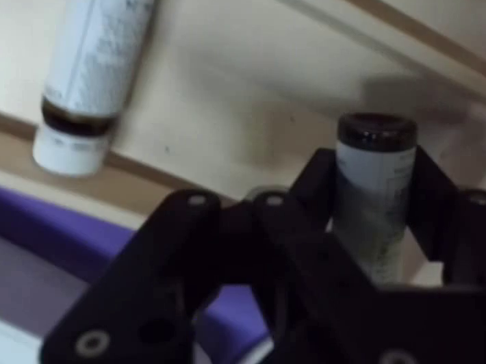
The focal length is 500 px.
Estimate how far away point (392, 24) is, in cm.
16.5
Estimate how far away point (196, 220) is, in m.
0.11
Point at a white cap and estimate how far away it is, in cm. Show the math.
Position in the image: (68, 154)
Edge pixels: (66, 175), (73, 135)
Apparent size = √((73 − 66)² + (175 − 135)²) = 41 px
Real size ≈ 1.3 cm
Depth = focal length × real size / apparent size = 500 × 1.3 / 41 = 15.9 cm
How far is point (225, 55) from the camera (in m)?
0.17
